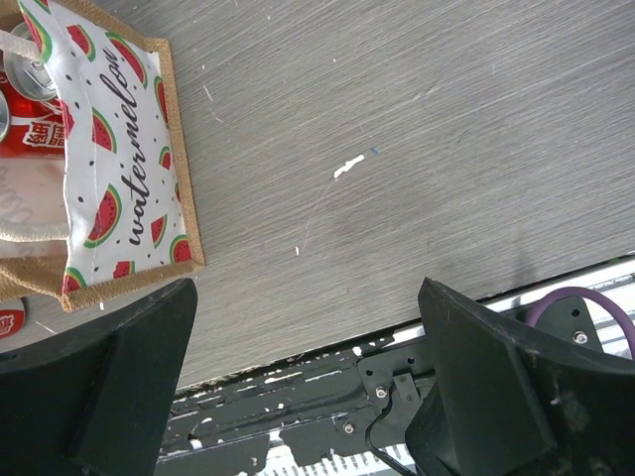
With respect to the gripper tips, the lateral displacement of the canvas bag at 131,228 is 0.14 meters to the left.
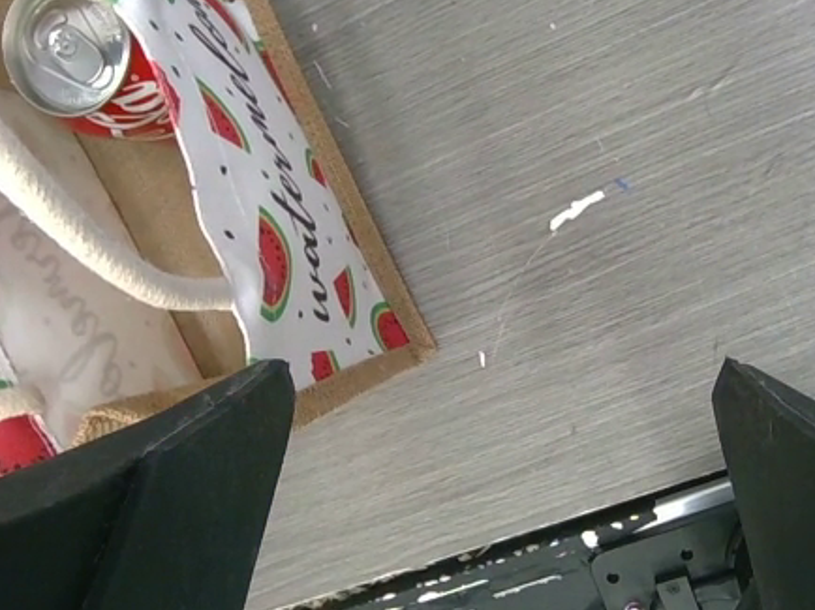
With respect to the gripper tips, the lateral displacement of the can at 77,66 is 0.17 meters to the left.
